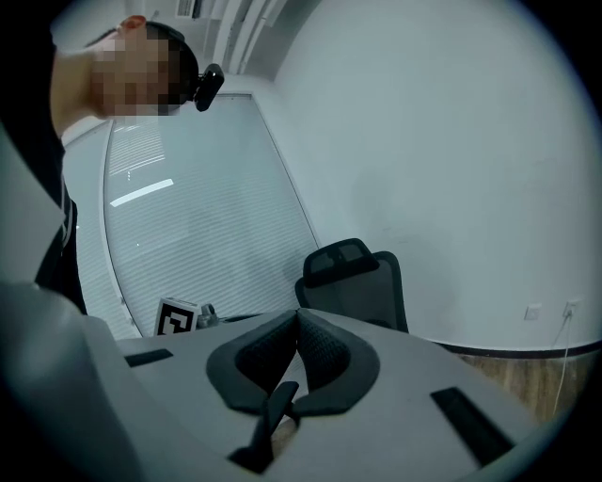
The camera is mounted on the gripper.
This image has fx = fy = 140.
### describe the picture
A tilted fisheye view past a gripper's dark jaws shows a white-walled room with an office chair by a glass panel with blinds and a person with a blurred face leaning in at the upper left.

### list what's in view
A person wearing a head-mounted device, a black mesh office chair, a black and white square marker, a glass panel with blinds, wall outlets with a white cord, and the gripper's jaws.

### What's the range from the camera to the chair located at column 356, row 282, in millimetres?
The chair located at column 356, row 282 sits about 625 mm away.

